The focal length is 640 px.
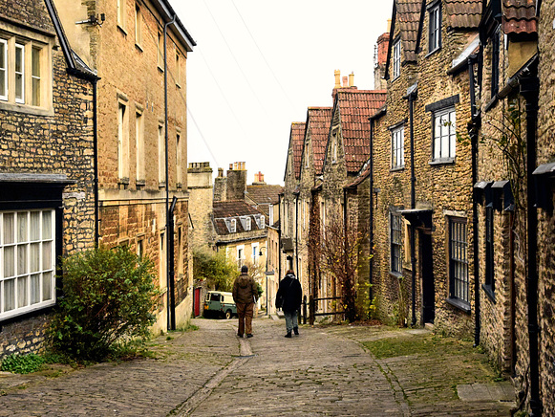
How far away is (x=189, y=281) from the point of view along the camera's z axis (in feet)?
88.9

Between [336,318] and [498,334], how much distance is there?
41.4 feet

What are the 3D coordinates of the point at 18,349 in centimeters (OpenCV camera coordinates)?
(-448, 244, 1113)

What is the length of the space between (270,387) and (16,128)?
6.24 metres

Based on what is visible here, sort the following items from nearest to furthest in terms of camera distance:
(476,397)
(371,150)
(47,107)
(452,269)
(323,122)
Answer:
(476,397)
(47,107)
(452,269)
(371,150)
(323,122)

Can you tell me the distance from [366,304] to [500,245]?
11.7m

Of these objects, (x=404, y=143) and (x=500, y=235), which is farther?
(x=404, y=143)

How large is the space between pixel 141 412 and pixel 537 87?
254 inches

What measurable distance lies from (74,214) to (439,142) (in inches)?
339

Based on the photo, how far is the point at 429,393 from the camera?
29.5 ft

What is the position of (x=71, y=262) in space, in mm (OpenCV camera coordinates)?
(-3948, 1033, 12294)

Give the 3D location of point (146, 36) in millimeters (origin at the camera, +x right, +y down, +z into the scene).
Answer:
(-3819, -5004, 18739)

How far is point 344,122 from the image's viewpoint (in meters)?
24.5

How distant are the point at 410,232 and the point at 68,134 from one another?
31.8 feet

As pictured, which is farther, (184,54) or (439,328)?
(184,54)

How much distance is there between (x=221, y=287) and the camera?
48.1 metres

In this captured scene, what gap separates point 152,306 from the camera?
12888 millimetres

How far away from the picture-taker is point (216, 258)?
48869 mm

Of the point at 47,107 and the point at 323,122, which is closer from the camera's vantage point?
the point at 47,107

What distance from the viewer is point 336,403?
896 cm

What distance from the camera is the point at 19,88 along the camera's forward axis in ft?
37.9

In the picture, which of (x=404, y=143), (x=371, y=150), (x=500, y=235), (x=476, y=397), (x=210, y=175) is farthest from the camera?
(x=210, y=175)

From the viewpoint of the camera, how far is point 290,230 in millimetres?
36590
